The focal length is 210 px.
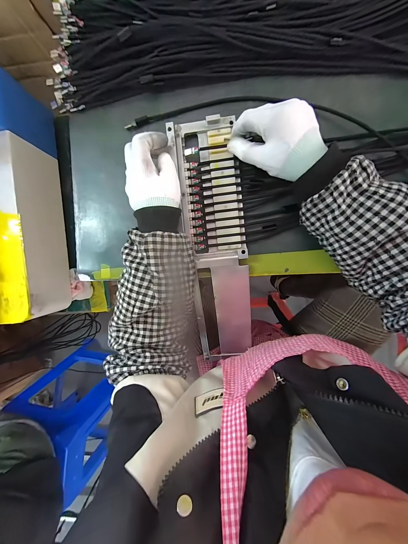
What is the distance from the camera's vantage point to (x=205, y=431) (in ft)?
0.655

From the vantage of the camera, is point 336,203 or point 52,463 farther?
point 52,463

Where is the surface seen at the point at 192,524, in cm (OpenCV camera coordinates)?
(-0.8, 17.7, 14.5)

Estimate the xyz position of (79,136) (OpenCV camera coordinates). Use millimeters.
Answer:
(-192, -209, 319)

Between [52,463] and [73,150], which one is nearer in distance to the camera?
[73,150]

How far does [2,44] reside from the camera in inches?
16.40

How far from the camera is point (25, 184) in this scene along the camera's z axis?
40.6 cm

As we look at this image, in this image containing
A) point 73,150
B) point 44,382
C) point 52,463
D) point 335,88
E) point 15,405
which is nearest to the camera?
point 335,88

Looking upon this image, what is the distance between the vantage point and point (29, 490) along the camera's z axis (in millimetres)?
481

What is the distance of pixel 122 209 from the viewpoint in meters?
0.333

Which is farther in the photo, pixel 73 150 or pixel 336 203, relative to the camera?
pixel 73 150

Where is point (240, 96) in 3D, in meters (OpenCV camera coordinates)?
(0.053, -0.250, 0.295)

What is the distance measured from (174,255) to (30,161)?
40.3 cm

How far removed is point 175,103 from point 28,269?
1.311 ft

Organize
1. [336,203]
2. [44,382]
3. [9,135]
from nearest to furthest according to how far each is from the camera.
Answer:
[336,203] < [9,135] < [44,382]

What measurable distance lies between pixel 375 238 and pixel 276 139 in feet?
0.511

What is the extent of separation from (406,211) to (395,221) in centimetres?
1.4

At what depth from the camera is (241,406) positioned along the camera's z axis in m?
0.208

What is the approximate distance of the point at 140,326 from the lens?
0.273 meters

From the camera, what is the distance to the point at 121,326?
273 millimetres

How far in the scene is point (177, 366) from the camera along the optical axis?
0.958 feet

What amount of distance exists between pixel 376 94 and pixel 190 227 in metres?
0.309

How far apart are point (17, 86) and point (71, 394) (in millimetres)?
1255
